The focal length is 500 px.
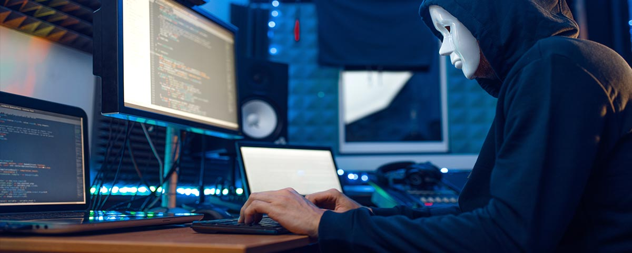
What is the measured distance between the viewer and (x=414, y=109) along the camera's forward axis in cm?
323

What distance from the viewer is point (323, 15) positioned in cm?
306

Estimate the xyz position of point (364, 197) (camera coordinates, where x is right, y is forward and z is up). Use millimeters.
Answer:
(195, 2002, -288)

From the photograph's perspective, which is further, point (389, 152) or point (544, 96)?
point (389, 152)

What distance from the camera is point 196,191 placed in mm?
1877

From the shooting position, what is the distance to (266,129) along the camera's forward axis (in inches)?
80.7

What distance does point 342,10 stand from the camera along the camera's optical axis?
10.2 feet

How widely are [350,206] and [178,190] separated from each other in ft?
2.92

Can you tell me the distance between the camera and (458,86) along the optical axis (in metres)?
3.09

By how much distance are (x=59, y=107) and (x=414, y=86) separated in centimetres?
250

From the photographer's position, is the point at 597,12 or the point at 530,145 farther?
the point at 597,12

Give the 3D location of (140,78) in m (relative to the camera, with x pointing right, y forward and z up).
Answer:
(-0.40, 1.14, 0.11)

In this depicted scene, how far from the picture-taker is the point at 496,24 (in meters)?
0.94

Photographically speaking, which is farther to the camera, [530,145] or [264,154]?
[264,154]

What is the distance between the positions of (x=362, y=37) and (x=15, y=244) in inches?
105

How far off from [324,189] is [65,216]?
0.97 meters

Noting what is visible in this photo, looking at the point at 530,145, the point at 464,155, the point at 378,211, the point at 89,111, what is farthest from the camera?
the point at 464,155

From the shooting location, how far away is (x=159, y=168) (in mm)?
1549

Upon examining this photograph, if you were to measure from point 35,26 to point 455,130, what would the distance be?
2.40 m

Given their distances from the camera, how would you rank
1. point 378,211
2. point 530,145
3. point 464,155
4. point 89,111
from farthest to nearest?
point 464,155, point 89,111, point 378,211, point 530,145

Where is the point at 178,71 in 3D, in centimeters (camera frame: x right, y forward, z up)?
(-36, 129, 14)

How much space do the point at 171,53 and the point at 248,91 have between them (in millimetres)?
771

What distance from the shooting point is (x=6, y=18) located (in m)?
1.18
